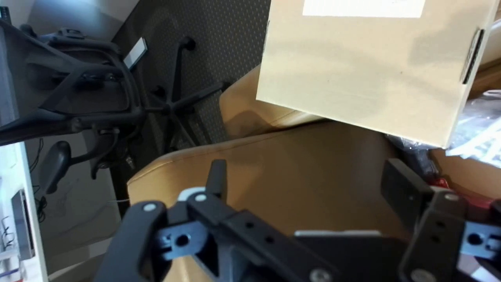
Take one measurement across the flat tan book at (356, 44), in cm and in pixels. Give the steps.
True span: about 23.0 cm
Edges: (268, 22), (475, 75)
Span in pixels = sqrt((475 - 268)^2 + (75 - 22)^2) = 214 px
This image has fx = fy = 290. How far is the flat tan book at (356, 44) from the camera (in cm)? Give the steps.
Depth = focal length * true span / span in pixels = 290 * 23.0 / 214 = 31.2 cm
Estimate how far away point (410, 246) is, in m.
0.080
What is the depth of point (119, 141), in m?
1.113
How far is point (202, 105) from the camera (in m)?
1.487
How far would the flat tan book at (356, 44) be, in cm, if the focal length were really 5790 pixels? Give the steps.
Depth = focal length * true span / span in pixels = 5790 * 23.0 / 214 = 622.3 cm
